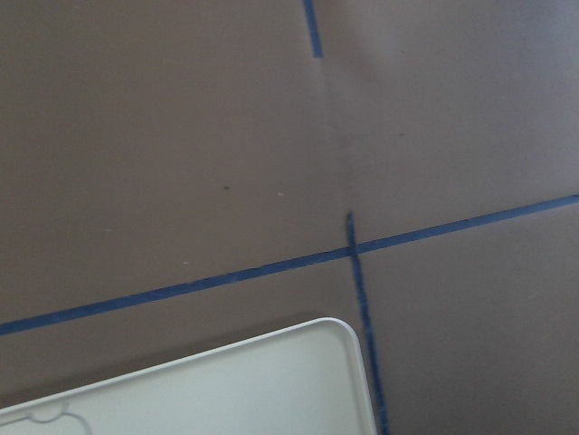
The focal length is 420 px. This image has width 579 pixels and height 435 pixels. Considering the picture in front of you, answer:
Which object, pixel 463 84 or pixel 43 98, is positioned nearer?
pixel 43 98

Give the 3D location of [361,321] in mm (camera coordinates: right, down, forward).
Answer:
(74, 104, 434)

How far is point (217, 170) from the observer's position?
0.41 m

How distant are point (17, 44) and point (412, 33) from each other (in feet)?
1.31

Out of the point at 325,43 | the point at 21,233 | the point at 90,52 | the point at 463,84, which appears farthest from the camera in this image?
the point at 463,84

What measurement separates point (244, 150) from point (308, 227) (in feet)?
0.33

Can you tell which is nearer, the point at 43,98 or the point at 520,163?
the point at 43,98

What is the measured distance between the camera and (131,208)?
39.2 centimetres

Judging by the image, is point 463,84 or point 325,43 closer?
point 325,43

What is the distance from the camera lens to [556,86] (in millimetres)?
512

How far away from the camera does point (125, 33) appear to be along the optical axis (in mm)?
403

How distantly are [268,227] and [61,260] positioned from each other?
19.0 centimetres

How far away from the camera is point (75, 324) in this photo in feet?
1.23

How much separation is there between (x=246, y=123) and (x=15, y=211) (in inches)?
8.81

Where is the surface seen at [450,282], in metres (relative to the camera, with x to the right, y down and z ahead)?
(0.175, 0.068, 0.461)

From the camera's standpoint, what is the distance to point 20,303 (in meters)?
0.37

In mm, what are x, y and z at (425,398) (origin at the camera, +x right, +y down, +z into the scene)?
(143, 188, 444)

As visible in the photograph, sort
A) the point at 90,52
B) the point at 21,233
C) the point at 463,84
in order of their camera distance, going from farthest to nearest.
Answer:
the point at 463,84 → the point at 90,52 → the point at 21,233

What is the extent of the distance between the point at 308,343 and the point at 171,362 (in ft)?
0.43

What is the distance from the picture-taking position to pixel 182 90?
0.41 m

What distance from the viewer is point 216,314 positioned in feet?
1.32

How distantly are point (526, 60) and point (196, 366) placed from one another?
0.51m

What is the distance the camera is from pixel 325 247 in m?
0.43
